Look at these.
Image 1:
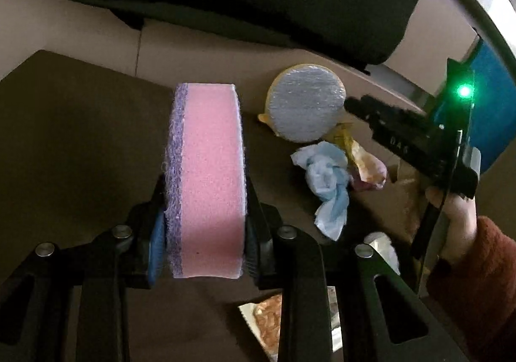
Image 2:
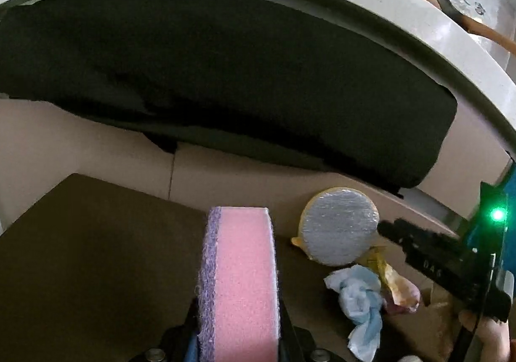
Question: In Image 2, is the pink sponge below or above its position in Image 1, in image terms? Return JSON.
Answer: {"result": "below"}

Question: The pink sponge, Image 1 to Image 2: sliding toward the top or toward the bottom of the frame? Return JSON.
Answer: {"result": "toward the bottom"}

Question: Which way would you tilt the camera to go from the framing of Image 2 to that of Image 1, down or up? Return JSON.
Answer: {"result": "down"}

